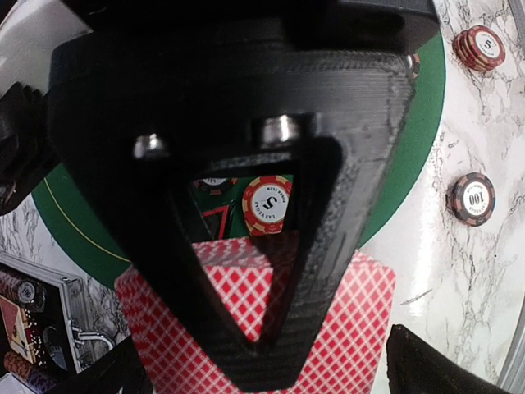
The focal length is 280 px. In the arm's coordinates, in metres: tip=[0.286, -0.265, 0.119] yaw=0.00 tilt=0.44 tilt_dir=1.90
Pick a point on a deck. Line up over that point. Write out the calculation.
Deck: at (349, 329)
Spot straight below the gripper: (293, 271)
Gap right in the image ≈ 0.025 m
Gap up in the image ≈ 0.019 m (as if seen from straight overhead; perspective puts the point's pixel below the landing spot)
Image right, in the arm's axes = (cos(yaw), sin(yaw)) = (cos(0.00), sin(0.00)) = (1.000, 0.000)
Image up, in the arm's axes = (-sin(yaw), cos(yaw)) = (0.000, 1.000)
Move = gap right × image right + gap up × image up = 0.025 × (1.000, 0.000) + 0.019 × (0.000, 1.000) = (0.025, 0.019) m
Goal = tip + move = (0.286, -0.265) + (0.025, 0.019) = (0.311, -0.246) m
Length of the move = √(0.025² + 0.019²) = 0.031 m
Lined up before moving (within 0.02 m)? 0.031 ≥ 0.02, so no
